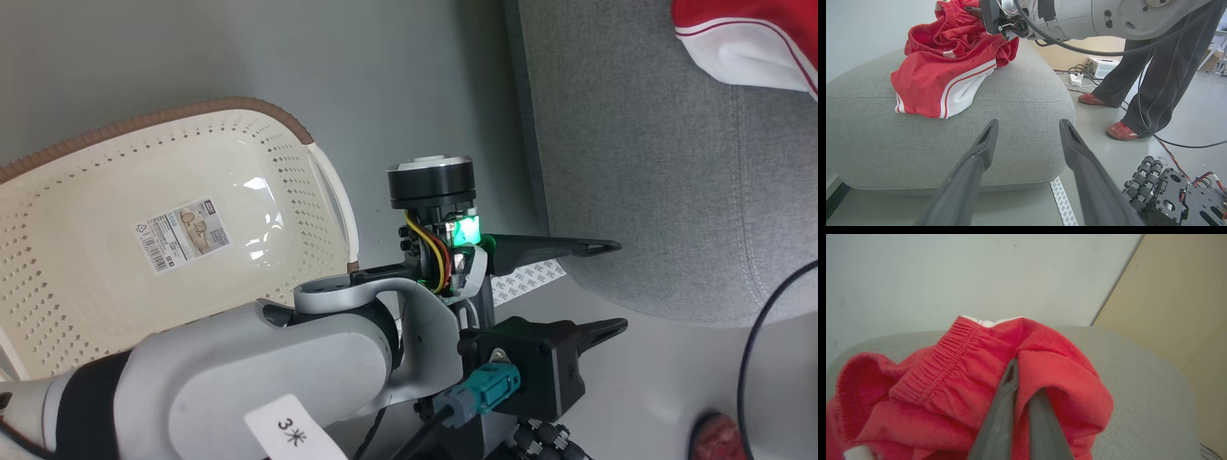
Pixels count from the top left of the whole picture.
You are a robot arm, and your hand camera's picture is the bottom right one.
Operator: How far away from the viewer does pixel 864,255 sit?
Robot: That's 284 mm.
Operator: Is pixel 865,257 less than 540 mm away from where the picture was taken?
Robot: yes
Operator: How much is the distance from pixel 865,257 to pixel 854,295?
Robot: The distance is about 97 mm.
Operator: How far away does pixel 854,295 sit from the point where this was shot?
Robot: Looks like 325 mm.
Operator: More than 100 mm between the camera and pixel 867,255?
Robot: yes
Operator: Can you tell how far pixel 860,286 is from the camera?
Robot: Pixel 860,286 sits about 320 mm away.
